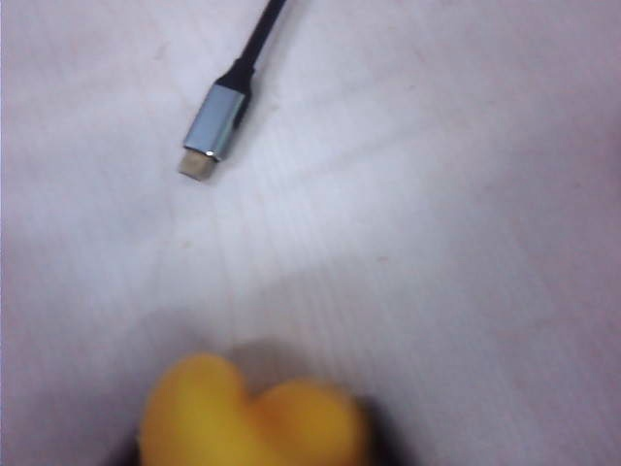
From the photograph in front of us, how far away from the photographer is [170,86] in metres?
0.135

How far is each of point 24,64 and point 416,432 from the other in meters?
0.157

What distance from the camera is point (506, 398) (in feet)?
0.345

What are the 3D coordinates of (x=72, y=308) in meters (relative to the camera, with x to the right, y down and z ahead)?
(-0.063, 0.020, 0.115)

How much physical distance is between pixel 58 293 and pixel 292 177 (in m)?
0.069

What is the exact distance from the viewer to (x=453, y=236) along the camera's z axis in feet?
0.387

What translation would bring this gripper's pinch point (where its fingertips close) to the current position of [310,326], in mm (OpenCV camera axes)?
(8, -13, 16)

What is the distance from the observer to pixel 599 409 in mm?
104

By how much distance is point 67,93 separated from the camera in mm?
136

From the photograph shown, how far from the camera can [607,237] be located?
0.382 feet

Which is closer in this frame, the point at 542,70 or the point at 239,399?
the point at 239,399

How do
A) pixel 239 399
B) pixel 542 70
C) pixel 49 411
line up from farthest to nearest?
1. pixel 542 70
2. pixel 49 411
3. pixel 239 399

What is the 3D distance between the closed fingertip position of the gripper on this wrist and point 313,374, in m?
0.015

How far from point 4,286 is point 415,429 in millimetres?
112

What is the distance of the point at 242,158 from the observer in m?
0.127

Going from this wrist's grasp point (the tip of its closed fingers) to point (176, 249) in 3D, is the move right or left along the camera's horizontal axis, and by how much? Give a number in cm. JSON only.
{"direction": "left", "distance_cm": 2.9}

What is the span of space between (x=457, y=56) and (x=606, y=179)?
2.17 inches

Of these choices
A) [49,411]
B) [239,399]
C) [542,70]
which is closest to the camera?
[239,399]

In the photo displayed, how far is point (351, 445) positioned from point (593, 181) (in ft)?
0.316

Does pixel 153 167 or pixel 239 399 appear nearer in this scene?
pixel 239 399

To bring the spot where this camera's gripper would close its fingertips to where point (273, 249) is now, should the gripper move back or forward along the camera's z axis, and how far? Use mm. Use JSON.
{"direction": "forward", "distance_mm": 23}

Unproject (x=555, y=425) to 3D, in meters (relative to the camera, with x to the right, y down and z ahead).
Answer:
(0.056, 0.045, 0.103)

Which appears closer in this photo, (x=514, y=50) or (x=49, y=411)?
(x=49, y=411)

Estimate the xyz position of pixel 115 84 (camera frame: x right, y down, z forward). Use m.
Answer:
(-0.061, -0.045, 0.136)

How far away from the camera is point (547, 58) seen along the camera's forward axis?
0.134 m

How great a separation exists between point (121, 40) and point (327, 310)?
0.108m

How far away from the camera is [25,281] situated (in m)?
0.118
